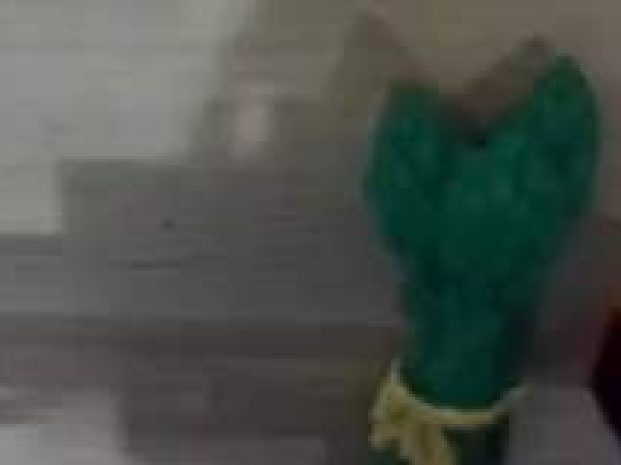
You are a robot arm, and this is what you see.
Pixel (148, 4) — depth?
A. 25.8cm B. 7.0cm C. 13.5cm
Answer: C.
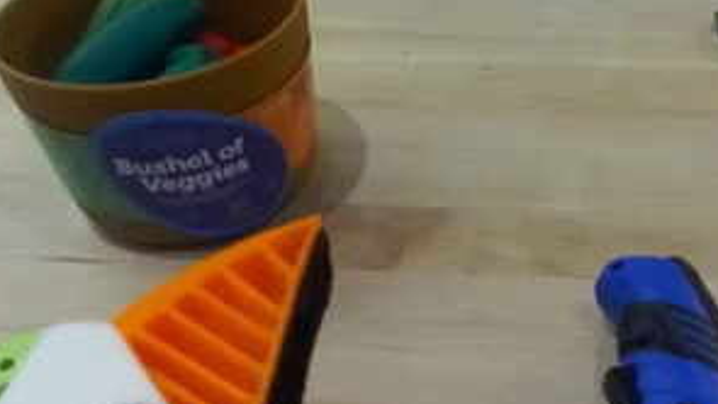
Pixel (266, 113) — depth?
A. 23.0cm B. 40.6cm C. 13.1cm
Answer: B.
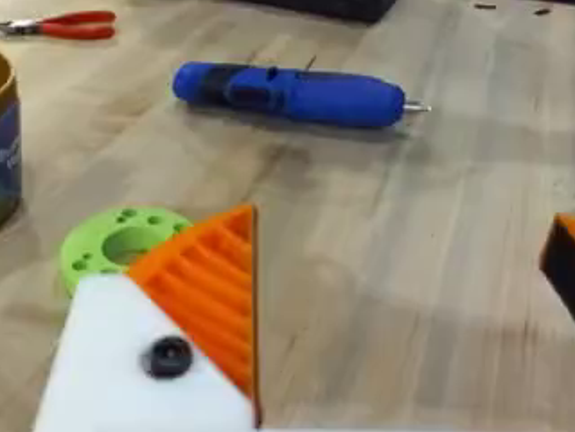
Pixel (326, 139) — depth?
A. 56.6cm B. 115.7cm
Answer: A.
